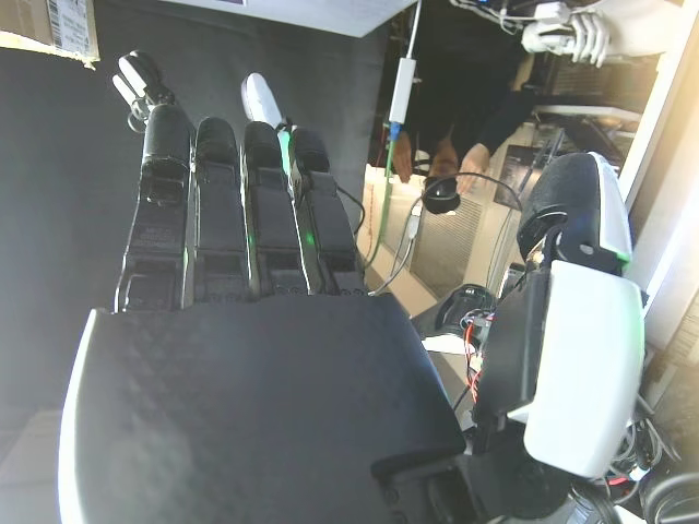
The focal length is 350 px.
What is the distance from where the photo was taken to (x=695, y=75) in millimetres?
308

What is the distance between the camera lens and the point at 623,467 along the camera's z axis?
283mm
